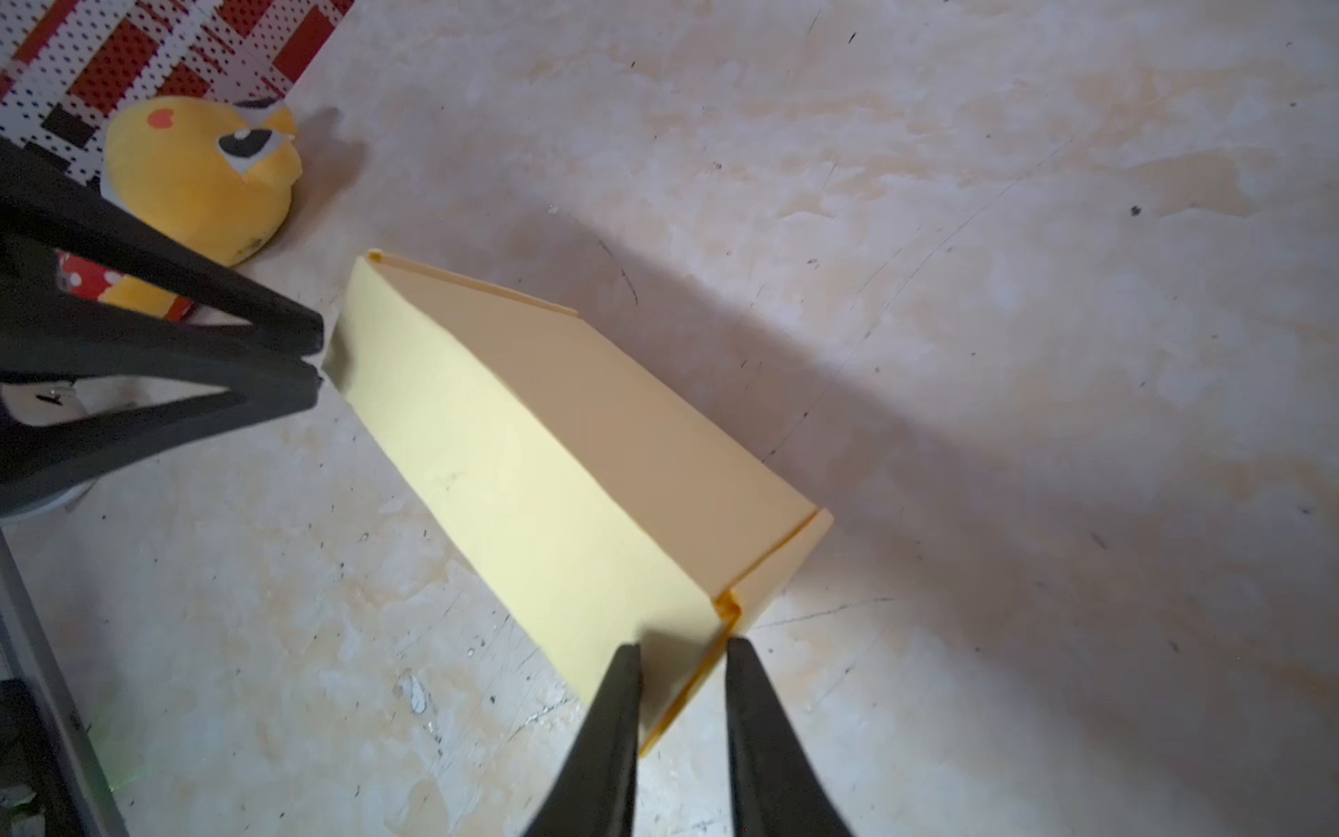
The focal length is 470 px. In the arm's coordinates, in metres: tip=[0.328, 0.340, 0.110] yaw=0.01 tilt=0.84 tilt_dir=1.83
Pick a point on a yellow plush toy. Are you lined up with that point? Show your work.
Yellow plush toy: pixel (202, 169)
Spot straight below the gripper: (677, 679)
Gap right in the picture ≈ -0.311 m
Gap up in the picture ≈ 0.236 m
Picture right, in the arm's axes = (cos(yaw), sin(yaw)) = (cos(0.01), sin(0.01)) = (1.000, 0.010)
Picture up, in the arm's axes = (-sin(yaw), cos(yaw)) = (-0.010, 1.000)
Move = gap right · picture right + gap up · picture up = -0.311 · (1.000, 0.010) + 0.236 · (-0.010, 1.000) = (-0.313, 0.233) m
Goal = tip + move = (0.328, 0.340) + (-0.313, 0.233) = (0.015, 0.573) m
Distance to move = √((-0.313)² + 0.233²) = 0.390 m
Lined up (within 0.02 m)? 0.390 ≥ 0.02, so no
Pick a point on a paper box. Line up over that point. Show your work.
Paper box: pixel (630, 530)
Spot straight below the gripper: (677, 679)
Gap right in the picture ≈ -0.010 m
Gap up in the picture ≈ 0.027 m
Picture right, in the arm's axes = (cos(yaw), sin(yaw)) = (cos(0.01), sin(0.01)) = (1.000, 0.010)
Picture up, in the arm's axes = (-sin(yaw), cos(yaw)) = (-0.010, 1.000)
Move = gap right · picture right + gap up · picture up = -0.010 · (1.000, 0.010) + 0.027 · (-0.010, 1.000) = (-0.010, 0.027) m
Goal = tip + move = (0.328, 0.340) + (-0.010, 0.027) = (0.318, 0.367) m
Distance to move = √((-0.010)² + 0.027²) = 0.029 m
Lined up before the move (within 0.02 m)? 0.029 ≥ 0.02, so no
